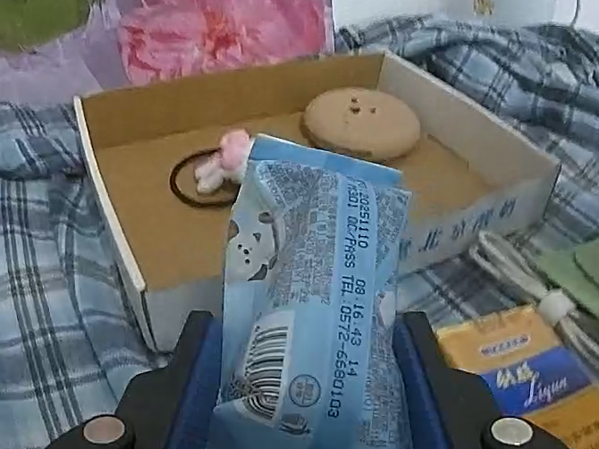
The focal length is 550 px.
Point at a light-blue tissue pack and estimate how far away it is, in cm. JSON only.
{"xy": [309, 414], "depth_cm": 9.1}
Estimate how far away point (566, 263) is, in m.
0.26
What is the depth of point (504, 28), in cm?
52.8
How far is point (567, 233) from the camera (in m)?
0.31
